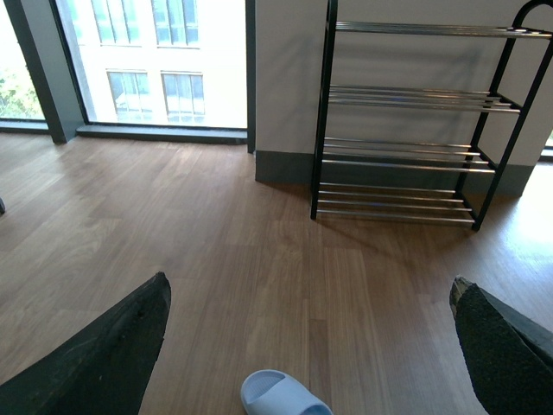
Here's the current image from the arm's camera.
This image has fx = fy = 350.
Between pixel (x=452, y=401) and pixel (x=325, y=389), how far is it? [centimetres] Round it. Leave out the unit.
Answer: 21
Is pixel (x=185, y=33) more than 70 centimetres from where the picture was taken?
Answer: Yes
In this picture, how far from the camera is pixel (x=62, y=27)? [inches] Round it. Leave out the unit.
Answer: 57
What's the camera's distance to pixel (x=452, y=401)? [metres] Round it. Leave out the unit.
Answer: 0.56
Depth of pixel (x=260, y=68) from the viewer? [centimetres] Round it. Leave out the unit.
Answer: 102
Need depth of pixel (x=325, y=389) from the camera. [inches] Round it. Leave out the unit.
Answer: 23
